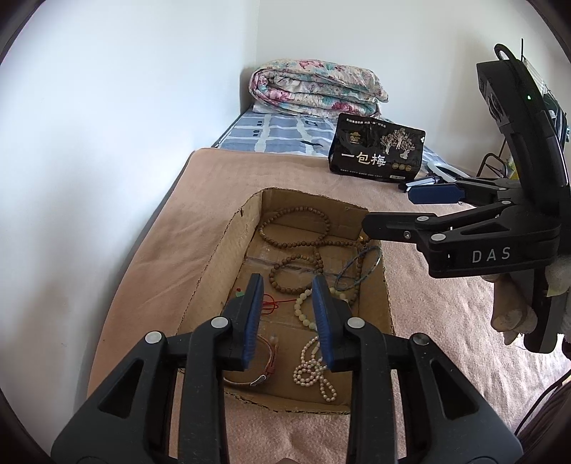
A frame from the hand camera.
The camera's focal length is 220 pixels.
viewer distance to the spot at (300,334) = 21.2 cm
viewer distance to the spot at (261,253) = 29.2 cm
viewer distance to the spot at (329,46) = 113.4 cm
